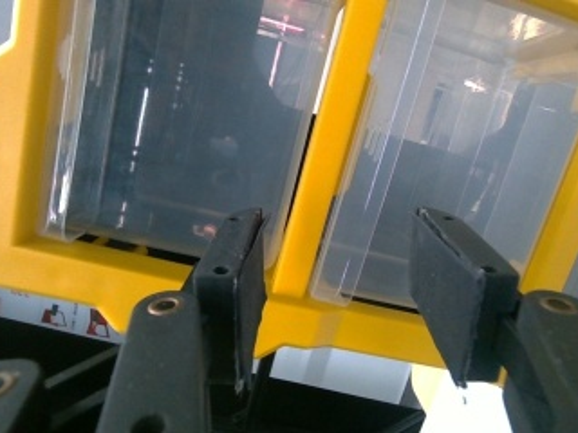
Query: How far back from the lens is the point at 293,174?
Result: approximately 0.14 metres
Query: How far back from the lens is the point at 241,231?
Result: approximately 0.09 metres
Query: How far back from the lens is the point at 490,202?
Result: approximately 0.14 metres
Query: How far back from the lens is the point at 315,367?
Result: approximately 1.48 metres
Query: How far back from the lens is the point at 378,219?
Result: approximately 0.14 metres
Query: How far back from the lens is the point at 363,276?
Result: approximately 0.15 metres
